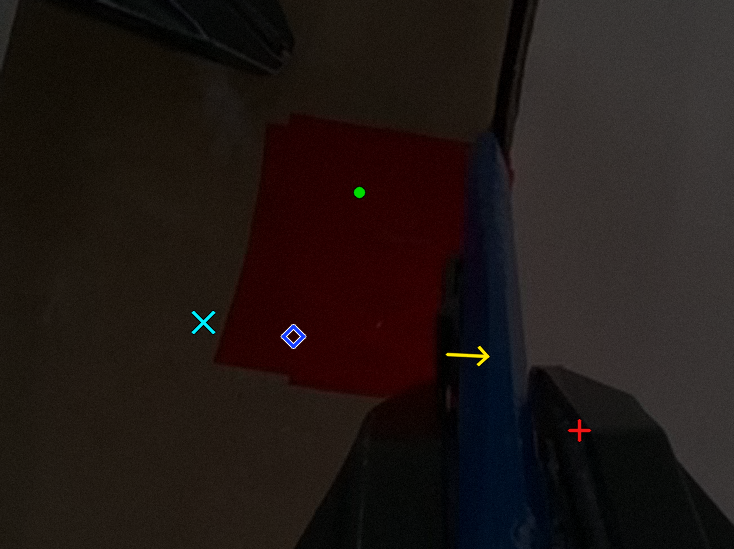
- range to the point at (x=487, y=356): 81mm.
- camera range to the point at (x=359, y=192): 147mm.
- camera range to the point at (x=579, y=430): 73mm.
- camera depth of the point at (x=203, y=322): 142mm.
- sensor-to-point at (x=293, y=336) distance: 141mm.
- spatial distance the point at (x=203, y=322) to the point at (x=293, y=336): 14mm.
